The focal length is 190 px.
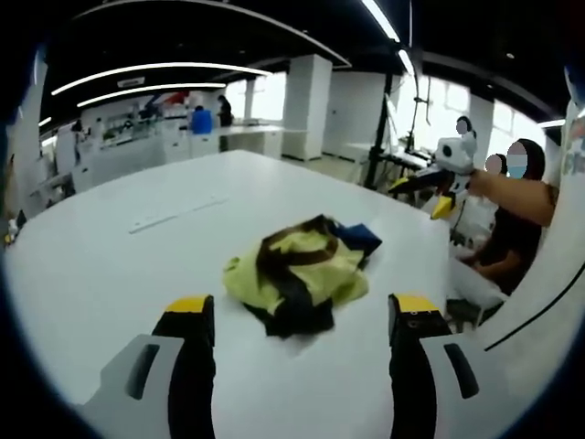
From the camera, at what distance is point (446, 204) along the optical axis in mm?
256

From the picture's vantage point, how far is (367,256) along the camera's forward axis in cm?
34.4

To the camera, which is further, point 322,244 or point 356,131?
point 356,131

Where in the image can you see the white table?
(119, 265)

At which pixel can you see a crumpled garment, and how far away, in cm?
(297, 275), 23.8 cm

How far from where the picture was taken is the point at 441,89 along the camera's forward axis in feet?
8.810

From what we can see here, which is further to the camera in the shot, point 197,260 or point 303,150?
point 303,150

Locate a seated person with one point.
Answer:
(513, 230)

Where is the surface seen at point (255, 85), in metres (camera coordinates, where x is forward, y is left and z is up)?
(4.930, 1.393, 4.082)

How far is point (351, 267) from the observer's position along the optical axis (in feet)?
0.879

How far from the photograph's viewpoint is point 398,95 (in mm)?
3371

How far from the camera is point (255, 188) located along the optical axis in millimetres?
594

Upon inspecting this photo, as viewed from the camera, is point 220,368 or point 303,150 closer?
point 220,368

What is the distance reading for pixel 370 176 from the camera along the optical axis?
872 mm

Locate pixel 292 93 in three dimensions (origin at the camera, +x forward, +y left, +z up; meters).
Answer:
(3.732, 0.163, 2.757)

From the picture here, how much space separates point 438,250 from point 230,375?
1.606ft

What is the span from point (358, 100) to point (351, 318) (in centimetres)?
493.8

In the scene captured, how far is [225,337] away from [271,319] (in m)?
0.066

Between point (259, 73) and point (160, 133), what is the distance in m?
4.535

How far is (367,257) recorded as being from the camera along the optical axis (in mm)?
356
